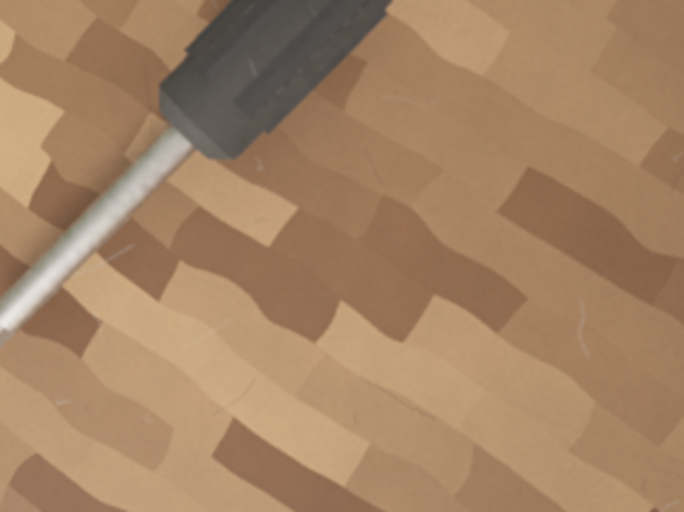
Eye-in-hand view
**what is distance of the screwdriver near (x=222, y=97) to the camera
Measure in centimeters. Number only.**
14.3

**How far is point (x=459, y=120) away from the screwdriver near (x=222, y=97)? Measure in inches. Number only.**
1.7

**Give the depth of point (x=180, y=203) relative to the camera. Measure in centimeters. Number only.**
16.3

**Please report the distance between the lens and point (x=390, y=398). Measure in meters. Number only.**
0.164

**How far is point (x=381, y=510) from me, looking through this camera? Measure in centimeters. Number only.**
16.5

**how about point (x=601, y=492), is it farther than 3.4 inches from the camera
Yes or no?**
yes

